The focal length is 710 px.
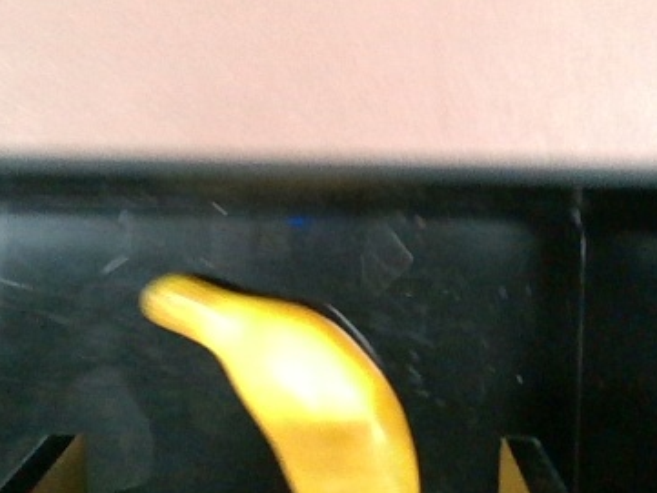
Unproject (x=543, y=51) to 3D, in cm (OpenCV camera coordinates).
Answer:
(7.0, -6.3, 22.5)

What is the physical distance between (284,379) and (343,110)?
8.7 centimetres

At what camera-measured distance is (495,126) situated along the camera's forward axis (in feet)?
0.744

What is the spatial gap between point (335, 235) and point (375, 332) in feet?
0.111

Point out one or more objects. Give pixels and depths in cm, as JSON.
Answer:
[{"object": "banana", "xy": [321, 450], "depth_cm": 19.8}, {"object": "box wall", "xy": [295, 188], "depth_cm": 22.6}]

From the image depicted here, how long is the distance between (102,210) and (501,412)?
14.4 centimetres

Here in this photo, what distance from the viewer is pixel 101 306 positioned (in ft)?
0.747

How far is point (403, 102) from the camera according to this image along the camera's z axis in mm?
226

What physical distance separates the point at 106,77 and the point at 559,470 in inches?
7.65

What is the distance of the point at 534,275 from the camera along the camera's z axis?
8.95 inches

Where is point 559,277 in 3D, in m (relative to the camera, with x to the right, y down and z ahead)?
(0.075, 0.010, 0.227)

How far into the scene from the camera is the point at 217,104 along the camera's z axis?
0.225 m

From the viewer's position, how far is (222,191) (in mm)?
226

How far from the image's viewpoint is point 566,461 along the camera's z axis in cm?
23.2

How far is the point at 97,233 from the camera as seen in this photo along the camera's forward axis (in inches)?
8.89
